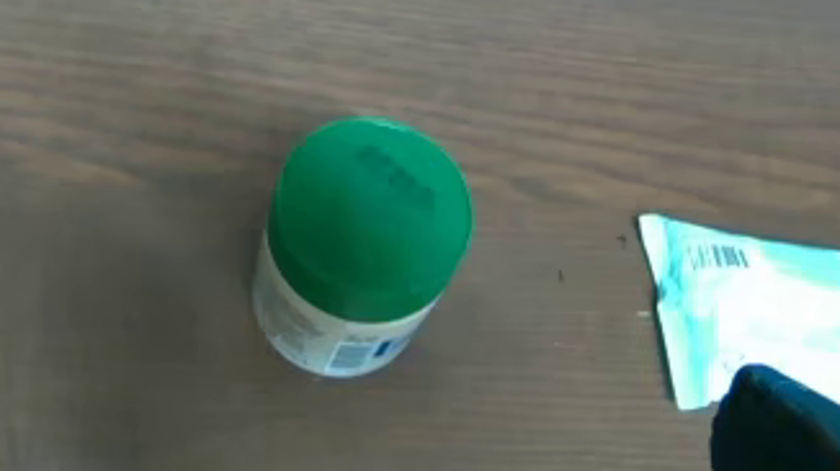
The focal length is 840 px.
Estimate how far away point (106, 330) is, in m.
0.321
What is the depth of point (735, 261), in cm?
35.8
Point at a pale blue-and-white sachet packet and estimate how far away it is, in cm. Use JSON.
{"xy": [807, 310], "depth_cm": 34.4}
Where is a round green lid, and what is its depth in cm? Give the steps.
Pixel: (372, 202)
Edge pixels: (323, 310), (413, 130)
Size in the image = sqrt((413 - 323)^2 + (310 - 130)^2) = 201 px
True size ≈ 6.8 cm
Depth = focal length * true size / size in the image = 840 * 6.8 / 201 = 28.4 cm
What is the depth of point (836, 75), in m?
0.458
